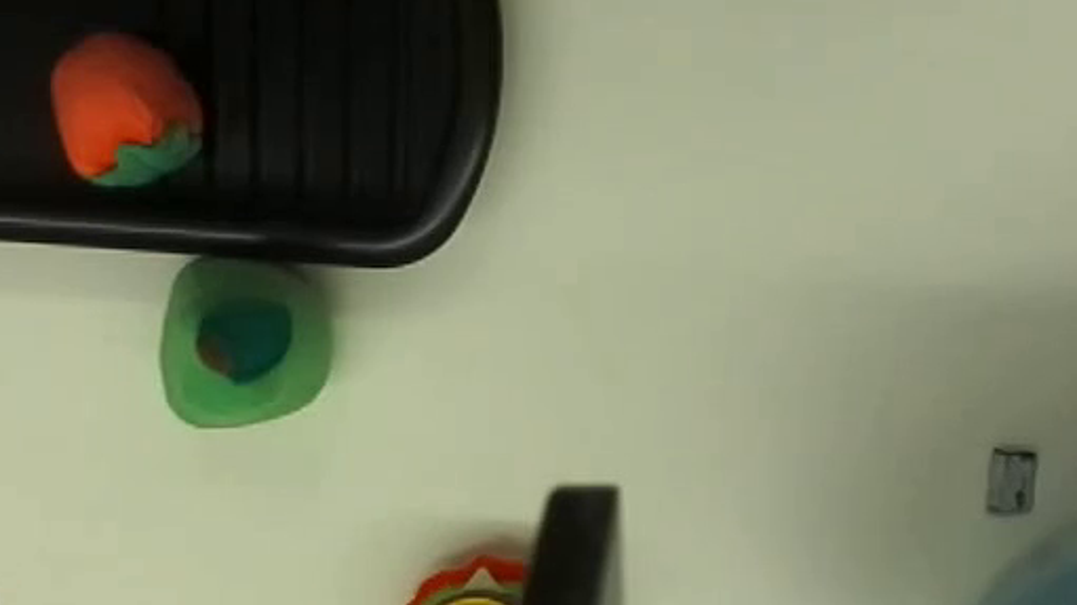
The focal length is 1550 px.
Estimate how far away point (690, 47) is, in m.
0.574
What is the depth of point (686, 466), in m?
0.613
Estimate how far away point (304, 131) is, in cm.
58.0
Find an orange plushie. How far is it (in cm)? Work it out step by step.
Position in the image: (121, 95)
Edge pixels: (108, 32), (145, 182)
Apparent size = sqrt((145 - 108)**2 + (182 - 32)**2) = 154 px
Real size ~ 5.6 cm
Distance = focal length * real size / apparent size = 1550 * 5.6 / 154 = 56.4 cm
